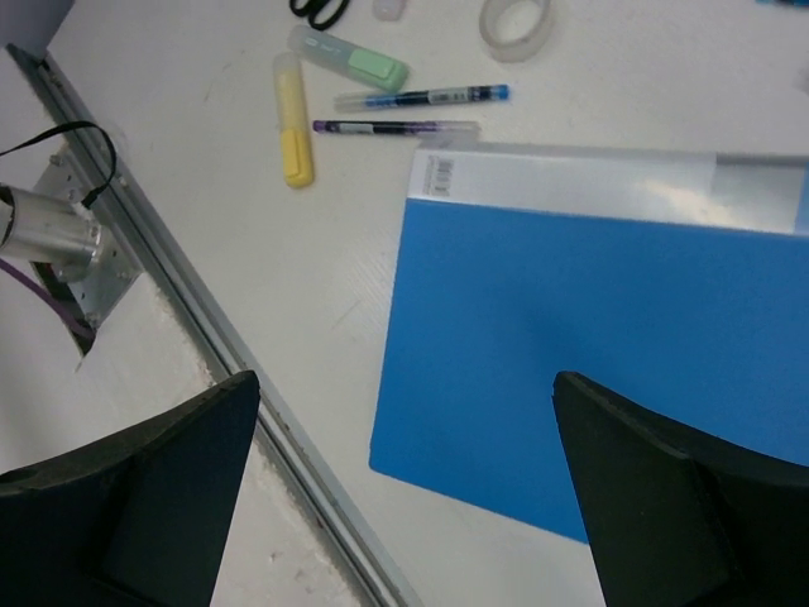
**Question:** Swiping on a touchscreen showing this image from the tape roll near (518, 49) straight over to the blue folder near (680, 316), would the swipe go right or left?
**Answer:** right

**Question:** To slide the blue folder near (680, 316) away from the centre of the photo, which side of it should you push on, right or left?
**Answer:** left

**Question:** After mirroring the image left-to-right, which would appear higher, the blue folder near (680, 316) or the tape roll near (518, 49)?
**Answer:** the tape roll

